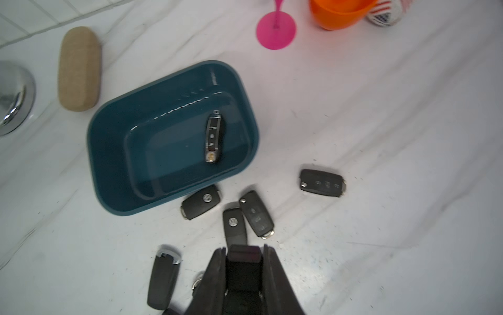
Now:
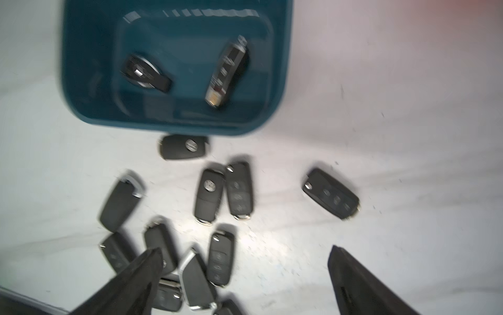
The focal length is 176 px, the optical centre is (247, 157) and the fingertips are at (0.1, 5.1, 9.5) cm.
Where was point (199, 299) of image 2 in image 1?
out of view
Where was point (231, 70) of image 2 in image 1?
[216, 132]
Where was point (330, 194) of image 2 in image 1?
[321, 183]
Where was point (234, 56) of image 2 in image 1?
[216, 123]
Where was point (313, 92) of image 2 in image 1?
[276, 121]
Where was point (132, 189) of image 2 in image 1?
[171, 258]
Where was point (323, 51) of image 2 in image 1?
[270, 94]
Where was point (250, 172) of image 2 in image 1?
[258, 196]
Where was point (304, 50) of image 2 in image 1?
[258, 99]
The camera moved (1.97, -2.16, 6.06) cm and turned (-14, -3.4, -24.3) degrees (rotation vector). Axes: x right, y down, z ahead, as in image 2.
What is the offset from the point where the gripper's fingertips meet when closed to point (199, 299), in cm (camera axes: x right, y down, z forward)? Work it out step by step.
Same point in image 1: out of view, so can't triangulate
Depth ≈ 23.1 cm
Right of the camera ≈ -6.2 cm
Down from the camera ≈ 17.3 cm
From the fingertips = (right, down, depth) − fingertips = (-6.2, 17.3, 23.1) − (0.1, 5.1, 9.5) = (-6.3, 12.2, 13.6) cm
Between the fingers? no
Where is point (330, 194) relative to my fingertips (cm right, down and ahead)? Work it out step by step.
Same point in image 1: (321, 183)
Lens distortion: small
Without the rotation = (321, 183) rotated by (14, 3.4, 24.3) degrees = (323, 171)
Disparity in y = 171 − 194 = -23 px
Pixels from centre = 171 − 157 = 14 px
Depth = (focal length × move down − pixels from centre × move ahead) ÷ disparity = (176 × (-2.16) − 14 × 6.06) ÷ (-23) = (-380.16 − 84.84) ÷ (-23) = -465 ÷ (-23) = 20.2 cm
Right of the camera ≈ 9.5 cm
Down from the camera ≈ 4.0 cm
From the fingertips = (right, down, depth) − fingertips = (9.5, 4.0, 20.2) − (0.1, 5.1, 9.5) = (9.4, -1.1, 10.7) cm
Between the fingers? no
